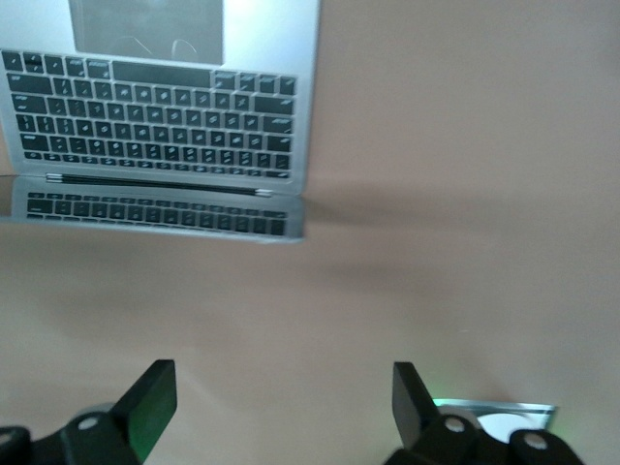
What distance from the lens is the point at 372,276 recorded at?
457 millimetres

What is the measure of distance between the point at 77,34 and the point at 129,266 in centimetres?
24.6

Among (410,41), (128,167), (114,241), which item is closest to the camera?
(410,41)

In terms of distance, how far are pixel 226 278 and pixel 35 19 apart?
0.31 m

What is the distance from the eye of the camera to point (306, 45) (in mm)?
349

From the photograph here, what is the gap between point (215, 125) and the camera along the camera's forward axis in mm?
376

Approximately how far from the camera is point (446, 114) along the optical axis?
0.38 meters

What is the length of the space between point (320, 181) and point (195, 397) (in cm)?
36.0

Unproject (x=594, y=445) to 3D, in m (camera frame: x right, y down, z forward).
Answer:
(0.444, 0.333, 0.587)

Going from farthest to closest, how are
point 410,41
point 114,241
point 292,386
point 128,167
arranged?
point 292,386 > point 114,241 > point 128,167 > point 410,41

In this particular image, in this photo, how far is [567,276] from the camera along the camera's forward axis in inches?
18.28

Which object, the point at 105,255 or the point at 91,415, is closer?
the point at 91,415

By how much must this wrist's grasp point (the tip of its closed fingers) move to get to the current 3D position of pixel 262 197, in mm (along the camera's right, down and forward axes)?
(-44, -100, 243)

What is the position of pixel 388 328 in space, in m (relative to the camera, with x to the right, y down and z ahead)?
(0.100, 0.124, 0.489)

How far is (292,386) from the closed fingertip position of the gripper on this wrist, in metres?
0.39

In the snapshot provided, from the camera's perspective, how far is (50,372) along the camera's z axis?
1.668 ft

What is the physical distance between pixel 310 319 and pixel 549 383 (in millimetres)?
363

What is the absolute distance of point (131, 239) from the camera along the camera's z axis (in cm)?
43.2

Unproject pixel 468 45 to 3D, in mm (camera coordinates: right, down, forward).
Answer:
(151, -183, 359)

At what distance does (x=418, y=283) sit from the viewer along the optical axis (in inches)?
18.19

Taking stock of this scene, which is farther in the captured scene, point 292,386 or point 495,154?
point 292,386

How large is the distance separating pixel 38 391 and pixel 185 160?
0.41 meters

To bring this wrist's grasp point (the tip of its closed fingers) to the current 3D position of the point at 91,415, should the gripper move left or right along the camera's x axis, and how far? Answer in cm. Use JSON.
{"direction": "left", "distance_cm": 5.4}

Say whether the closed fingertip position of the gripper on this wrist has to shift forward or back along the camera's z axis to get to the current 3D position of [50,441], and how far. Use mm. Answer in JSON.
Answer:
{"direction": "back", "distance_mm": 60}

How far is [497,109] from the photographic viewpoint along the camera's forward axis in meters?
0.38

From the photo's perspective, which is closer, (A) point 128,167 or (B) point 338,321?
(A) point 128,167

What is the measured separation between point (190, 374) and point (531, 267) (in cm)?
46.6
